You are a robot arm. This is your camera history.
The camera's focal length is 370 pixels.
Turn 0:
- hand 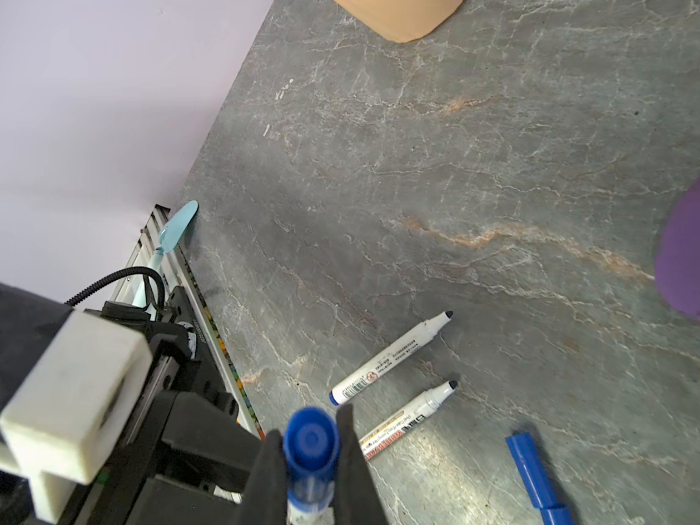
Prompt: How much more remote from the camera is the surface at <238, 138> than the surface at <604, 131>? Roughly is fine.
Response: Approx. 285 mm

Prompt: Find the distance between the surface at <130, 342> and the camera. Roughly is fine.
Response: Approx. 97 mm

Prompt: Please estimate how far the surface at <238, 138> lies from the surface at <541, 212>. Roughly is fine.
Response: Approx. 425 mm

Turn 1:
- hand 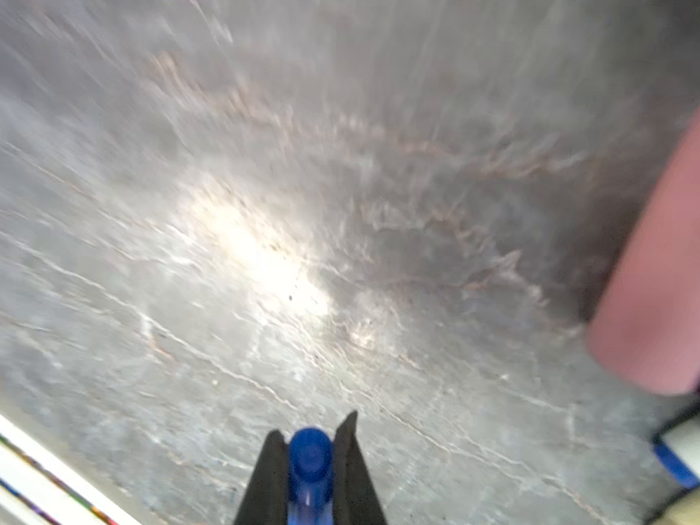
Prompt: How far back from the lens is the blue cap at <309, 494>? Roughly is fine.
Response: Approx. 86 mm

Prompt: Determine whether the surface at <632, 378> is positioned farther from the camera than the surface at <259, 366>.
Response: No

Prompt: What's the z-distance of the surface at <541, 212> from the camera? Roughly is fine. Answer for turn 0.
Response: Approx. 263 mm

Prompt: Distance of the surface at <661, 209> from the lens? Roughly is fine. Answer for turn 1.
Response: Approx. 102 mm

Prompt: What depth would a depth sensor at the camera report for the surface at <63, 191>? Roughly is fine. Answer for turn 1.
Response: Approx. 129 mm

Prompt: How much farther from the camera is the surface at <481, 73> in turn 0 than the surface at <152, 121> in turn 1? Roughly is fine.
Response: 193 mm

